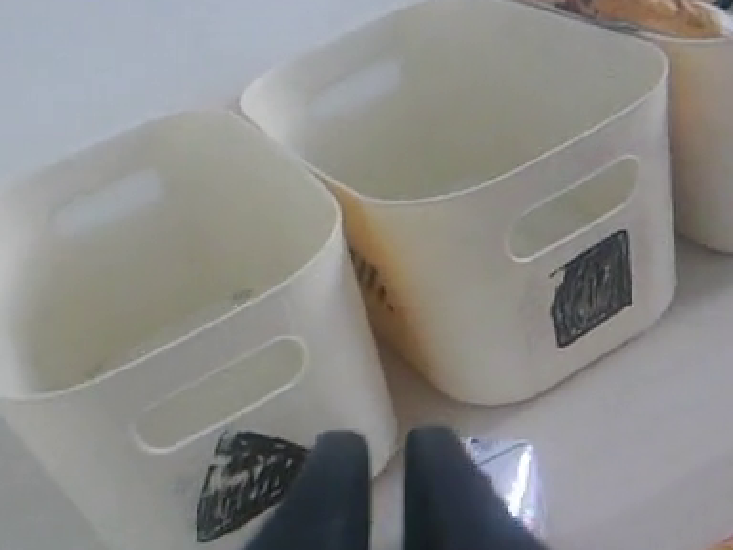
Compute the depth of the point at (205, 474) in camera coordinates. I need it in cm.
~42.9cm.
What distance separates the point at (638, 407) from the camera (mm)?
~482mm.
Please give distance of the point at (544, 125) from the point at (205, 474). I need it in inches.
~12.3in.
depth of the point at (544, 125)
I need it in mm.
~598mm.
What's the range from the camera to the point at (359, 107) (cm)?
~64.4cm.
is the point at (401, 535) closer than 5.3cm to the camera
No.
